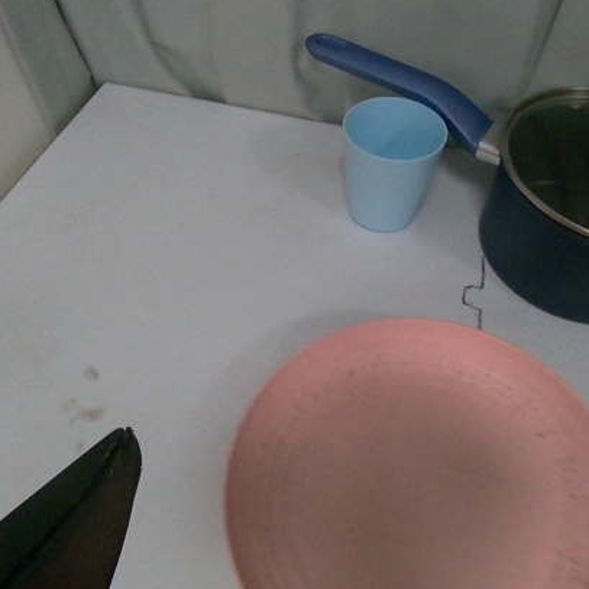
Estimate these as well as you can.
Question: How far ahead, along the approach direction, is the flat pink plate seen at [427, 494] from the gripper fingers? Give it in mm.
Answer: Roughly 165 mm.

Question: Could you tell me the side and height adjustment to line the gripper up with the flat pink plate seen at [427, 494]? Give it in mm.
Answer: Roughly 61 mm right and 195 mm down.

